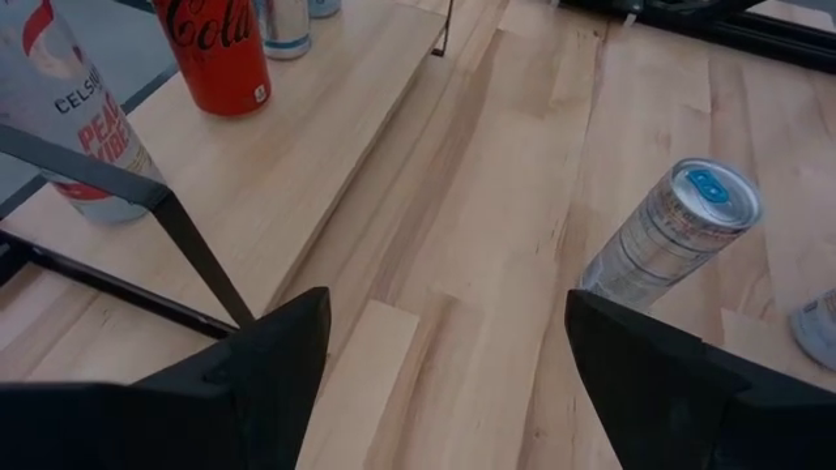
the red can near (210, 26) left/right of gripper	Left
TCP to the red can near (210, 26) along tool axis	8.9 inches
